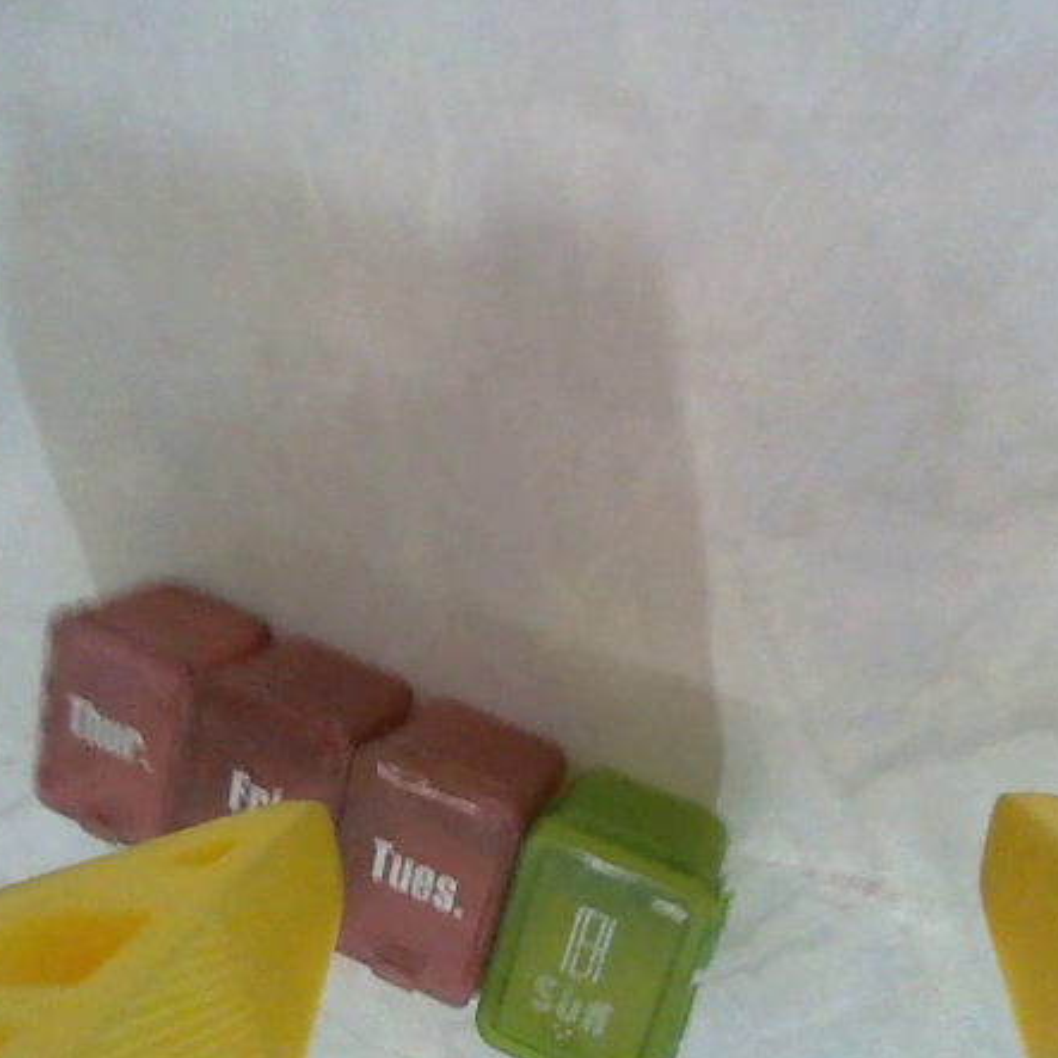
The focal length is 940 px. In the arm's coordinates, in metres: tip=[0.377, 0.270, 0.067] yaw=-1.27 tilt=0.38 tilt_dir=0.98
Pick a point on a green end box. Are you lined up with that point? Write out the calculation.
Green end box: pixel (617, 903)
Where the gripper would land: (738, 667)
Gap right in the picture ≈ -0.014 m
Gap up in the picture ≈ -0.027 m
Picture right, in the arm's axes = (cos(yaw), sin(yaw)) = (cos(-1.27), sin(-1.27)) = (0.296, -0.955)
Picture up, in the arm's axes = (-sin(yaw), cos(yaw)) = (0.955, 0.296)
Move = gap right × picture right + gap up × picture up = -0.014 × (0.296, -0.955) + (-0.027) × (0.955, 0.296) = (-0.030, 0.005) m
Target = tip + move = (0.377, 0.270) + (-0.030, 0.005) = (0.347, 0.275) m
Distance to move = √((-0.030)² + 0.005²) = 0.030 m
Lined up (within 0.02 m)? 0.030 ≥ 0.02, so no
